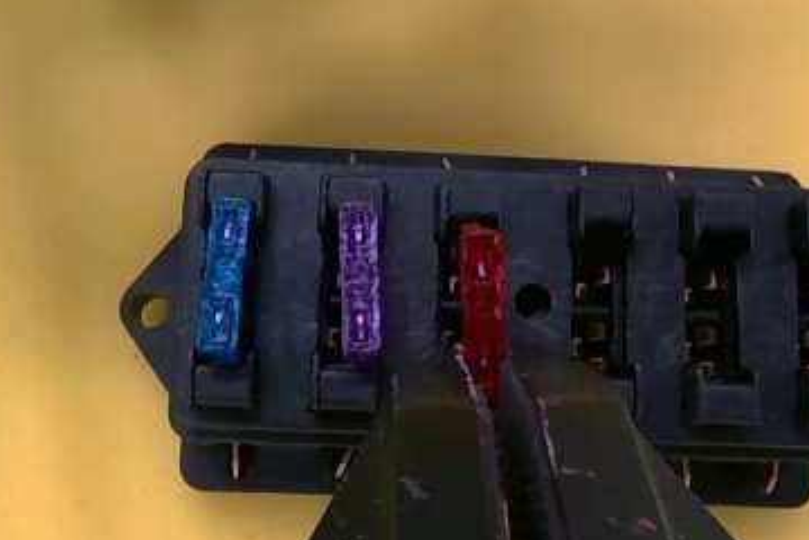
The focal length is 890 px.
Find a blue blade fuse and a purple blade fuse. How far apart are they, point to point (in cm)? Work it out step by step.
Blue blade fuse: pixel (223, 284), depth ≈ 10.8 cm
Purple blade fuse: pixel (356, 284), depth ≈ 11.1 cm
Offset in the image plane ≈ 1.6 cm
Depth offset = 11.1 − 10.8 = 0.3 cm
Distance = √(offset in the image plane² + depth offset²) = √(1.6² + 0.3²) = 1.6 cm
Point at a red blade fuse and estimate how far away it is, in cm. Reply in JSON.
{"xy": [475, 284], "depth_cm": 11.1}
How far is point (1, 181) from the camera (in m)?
0.135
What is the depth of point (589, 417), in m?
0.076
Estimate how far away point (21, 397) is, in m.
0.128
